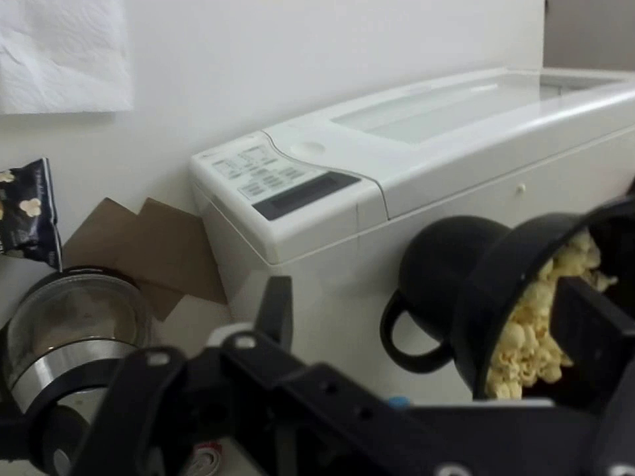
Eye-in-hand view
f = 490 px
### Is the camera more than 20 centimetres away from the surface at (325, 407)? Yes or no?
no

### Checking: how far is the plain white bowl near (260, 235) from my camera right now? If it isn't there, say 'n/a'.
n/a

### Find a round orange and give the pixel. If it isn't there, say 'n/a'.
n/a

### Give a pixel on a bowl, and its distance along the optical axis in cm. If it isn't there, say 'n/a'.
(487, 294), 26.1 centimetres

### Is the surface at (512, 258) or the surface at (592, 116) the nearer one?
the surface at (512, 258)

